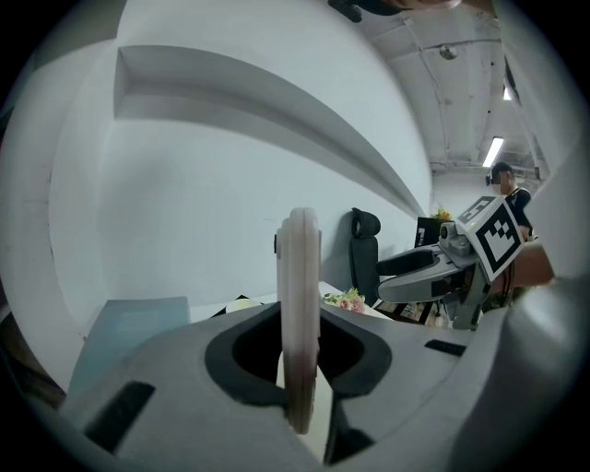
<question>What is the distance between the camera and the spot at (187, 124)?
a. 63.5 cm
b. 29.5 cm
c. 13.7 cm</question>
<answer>b</answer>
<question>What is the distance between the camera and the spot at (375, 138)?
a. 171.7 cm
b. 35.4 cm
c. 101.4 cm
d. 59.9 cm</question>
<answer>d</answer>
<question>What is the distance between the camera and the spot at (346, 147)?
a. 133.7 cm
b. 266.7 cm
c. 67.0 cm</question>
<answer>c</answer>
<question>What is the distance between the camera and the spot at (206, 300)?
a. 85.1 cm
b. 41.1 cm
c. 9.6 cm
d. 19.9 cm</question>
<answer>b</answer>
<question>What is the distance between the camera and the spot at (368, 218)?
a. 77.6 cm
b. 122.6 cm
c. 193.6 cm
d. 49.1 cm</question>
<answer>a</answer>
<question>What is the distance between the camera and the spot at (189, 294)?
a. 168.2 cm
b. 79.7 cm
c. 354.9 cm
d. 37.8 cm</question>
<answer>d</answer>
